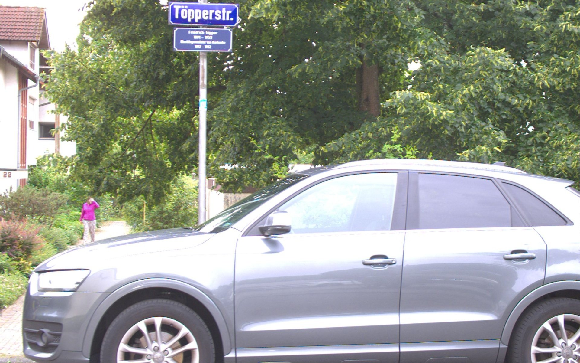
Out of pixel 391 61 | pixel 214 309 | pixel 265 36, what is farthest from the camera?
pixel 265 36

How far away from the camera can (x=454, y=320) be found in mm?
6454

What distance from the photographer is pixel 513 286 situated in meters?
6.49

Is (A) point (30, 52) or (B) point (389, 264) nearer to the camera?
(B) point (389, 264)

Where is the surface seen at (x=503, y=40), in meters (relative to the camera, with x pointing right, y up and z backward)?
(2.27, 1.43, -10.91)

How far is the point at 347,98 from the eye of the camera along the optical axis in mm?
13458

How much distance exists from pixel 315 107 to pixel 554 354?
6288 millimetres

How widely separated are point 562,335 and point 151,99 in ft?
29.6

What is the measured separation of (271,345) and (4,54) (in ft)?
118

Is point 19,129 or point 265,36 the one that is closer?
point 265,36

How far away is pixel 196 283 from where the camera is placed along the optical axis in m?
6.27

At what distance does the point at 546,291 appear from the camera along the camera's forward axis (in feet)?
21.4

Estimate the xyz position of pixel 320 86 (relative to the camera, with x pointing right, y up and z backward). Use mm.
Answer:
(386, 1088, -12393)

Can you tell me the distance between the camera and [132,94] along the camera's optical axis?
48.7 ft

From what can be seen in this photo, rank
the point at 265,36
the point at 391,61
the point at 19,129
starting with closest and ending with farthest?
the point at 391,61 → the point at 265,36 → the point at 19,129

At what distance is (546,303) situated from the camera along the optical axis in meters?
6.51

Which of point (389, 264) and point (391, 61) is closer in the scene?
point (389, 264)

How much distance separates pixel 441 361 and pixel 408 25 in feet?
13.2

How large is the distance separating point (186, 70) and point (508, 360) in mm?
8541

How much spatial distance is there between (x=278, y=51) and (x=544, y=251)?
6545 mm

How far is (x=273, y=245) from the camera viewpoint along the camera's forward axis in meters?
6.42

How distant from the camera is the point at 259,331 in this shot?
6.34 m

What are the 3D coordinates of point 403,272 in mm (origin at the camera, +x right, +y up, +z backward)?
(708, -577, -6376)
